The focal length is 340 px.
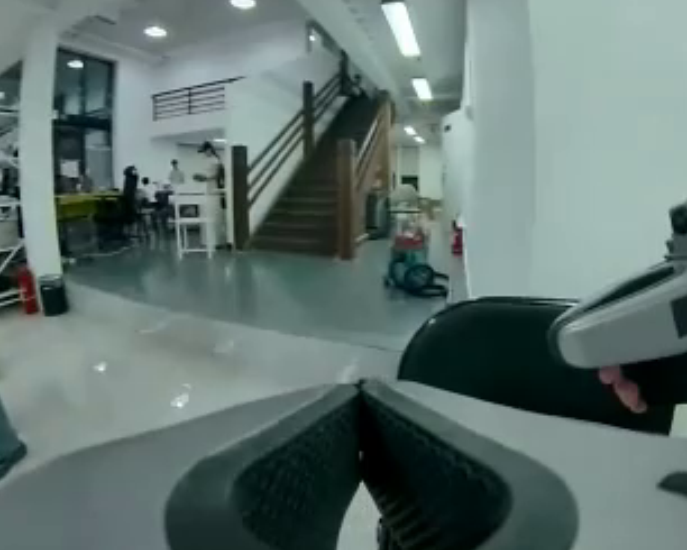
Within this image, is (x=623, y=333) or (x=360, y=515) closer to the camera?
(x=623, y=333)

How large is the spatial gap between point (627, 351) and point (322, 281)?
2636mm

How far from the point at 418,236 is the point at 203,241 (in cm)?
242.0

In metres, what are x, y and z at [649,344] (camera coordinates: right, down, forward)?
(0.159, 0.043, 0.144)

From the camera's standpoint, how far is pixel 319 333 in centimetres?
189.7

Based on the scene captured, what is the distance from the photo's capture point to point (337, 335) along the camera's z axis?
6.164 feet

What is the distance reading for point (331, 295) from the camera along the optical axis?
8.175 ft

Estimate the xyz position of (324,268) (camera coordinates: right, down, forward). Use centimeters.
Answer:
(-17.6, -6.0, 316.4)

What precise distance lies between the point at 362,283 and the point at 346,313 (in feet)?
1.94

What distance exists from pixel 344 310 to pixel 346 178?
156.8cm

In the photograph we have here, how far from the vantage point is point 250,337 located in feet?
6.48

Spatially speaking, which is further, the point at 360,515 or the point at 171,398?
the point at 171,398

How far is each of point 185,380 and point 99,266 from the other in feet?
6.67

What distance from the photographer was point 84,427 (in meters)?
1.37

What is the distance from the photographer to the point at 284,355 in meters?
1.92

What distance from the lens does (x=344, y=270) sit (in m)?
3.07

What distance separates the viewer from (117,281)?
8.570ft

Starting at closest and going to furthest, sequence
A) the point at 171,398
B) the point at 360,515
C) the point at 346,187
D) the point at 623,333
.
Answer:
1. the point at 623,333
2. the point at 360,515
3. the point at 171,398
4. the point at 346,187

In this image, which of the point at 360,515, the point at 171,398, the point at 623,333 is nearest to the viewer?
the point at 623,333

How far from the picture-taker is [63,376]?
5.622 feet

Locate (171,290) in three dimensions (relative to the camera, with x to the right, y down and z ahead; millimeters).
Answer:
(-1308, 147, 2494)

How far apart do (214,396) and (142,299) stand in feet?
3.40
